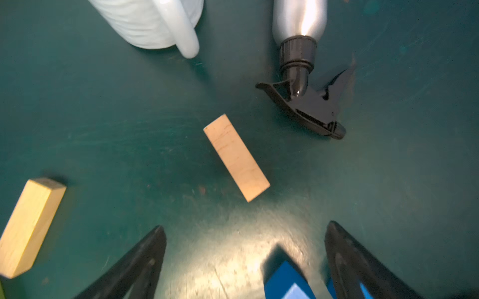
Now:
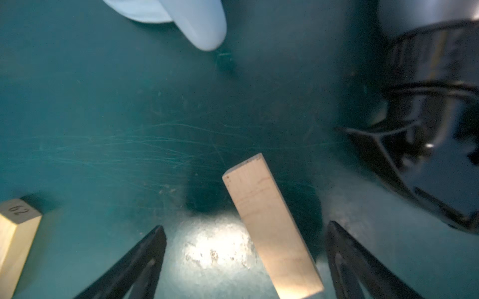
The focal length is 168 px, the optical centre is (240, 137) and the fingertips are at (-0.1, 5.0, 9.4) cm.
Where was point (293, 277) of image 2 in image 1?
[251, 182]
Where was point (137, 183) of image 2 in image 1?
[145, 149]
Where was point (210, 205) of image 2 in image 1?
[197, 156]
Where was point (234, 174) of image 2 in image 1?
[210, 125]
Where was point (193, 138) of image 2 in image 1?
[182, 114]
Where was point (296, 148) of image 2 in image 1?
[246, 111]
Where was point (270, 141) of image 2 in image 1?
[230, 109]
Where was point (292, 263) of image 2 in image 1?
[249, 174]
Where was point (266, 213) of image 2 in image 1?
[231, 145]
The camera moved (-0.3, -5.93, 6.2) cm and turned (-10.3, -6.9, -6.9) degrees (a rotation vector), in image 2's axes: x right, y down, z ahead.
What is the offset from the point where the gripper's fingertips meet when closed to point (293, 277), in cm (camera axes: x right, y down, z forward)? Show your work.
In image 1: (251, 182)
Lens distortion: small
Corrected for the turn = (251, 182) rotated by (10.3, 6.9, 6.9) degrees = (267, 153)
Shift in y = 153 - 277 = -124 px
Pixels from centre = 153 - 137 = 16 px
Depth = (focal length * move down - pixels from centre * move ahead) / shift = (168 * (-5.93) - 16 * 6.2) / (-124) = (-996.24 - 99.2) / (-124) = -1095.44 / (-124) = 8.8 cm
Right of the camera ~ 2.8 cm
Down from the camera ~ 6.8 cm
From the fingertips = (right, down, depth) - fingertips = (2.8, 6.8, 8.8) - (-0.1, 5.0, 9.4) = (2.9, 1.8, -0.6) cm
Is that point where the fingertips would close? maybe
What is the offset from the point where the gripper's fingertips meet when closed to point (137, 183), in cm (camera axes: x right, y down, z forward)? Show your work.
In image 1: (145, 149)
Lens distortion: small
Corrected for the turn = (145, 149) rotated by (10.3, 6.9, 6.9) degrees = (170, 109)
Shift in y = 109 - 183 = -74 px
Pixels from centre = 109 - 137 = -28 px
Depth = (focal length * move down - pixels from centre * move ahead) / shift = (168 * (-5.93) - (-28) * 6.2) / (-74) = (-996.24 - (-173.6)) / (-74) = -822.64 / (-74) = 11.1 cm
Right of the camera = (x - centre x) * depth / focal length = (137 - 240) * 11.1 / 168 = -6.8 cm
Down from the camera = (y - centre y) * depth / focal length = (183 - 137) * 11.1 / 168 = 3.0 cm
From the fingertips = (right, down, depth) - fingertips = (-6.8, 3.0, 11.1) - (-0.1, 5.0, 9.4) = (-6.7, -2.0, 1.7) cm
Is that point where the fingertips would close? no
